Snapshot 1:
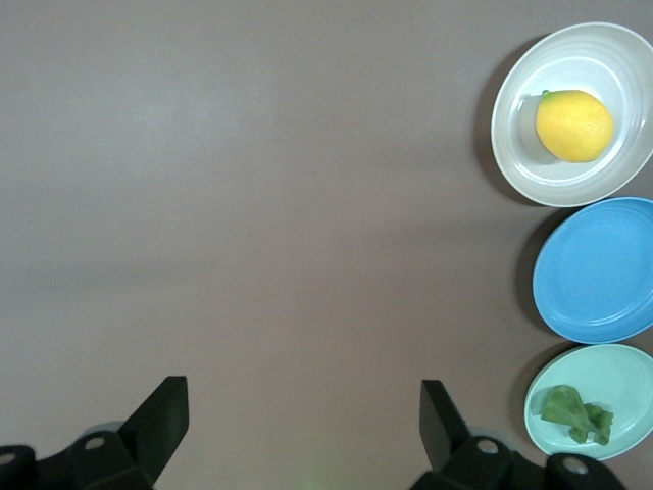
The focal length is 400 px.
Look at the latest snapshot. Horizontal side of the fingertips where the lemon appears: right
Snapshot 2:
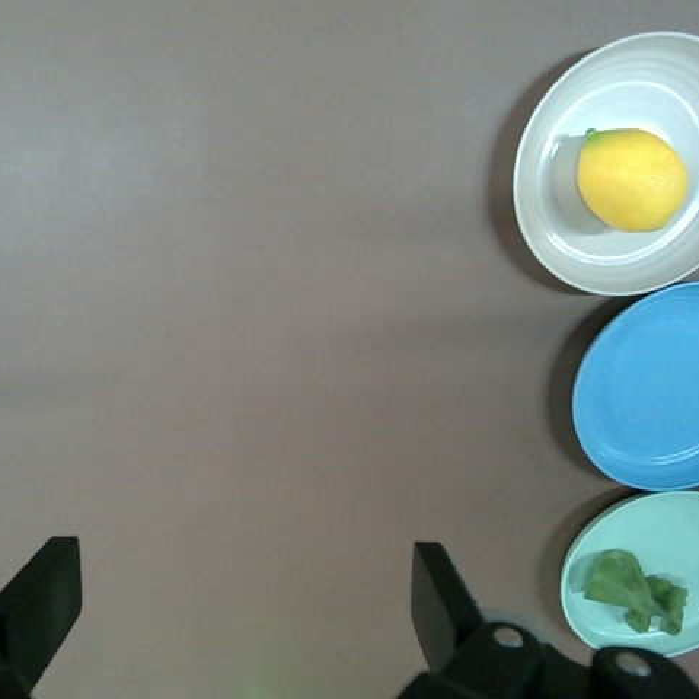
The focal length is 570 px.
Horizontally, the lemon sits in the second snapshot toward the right.
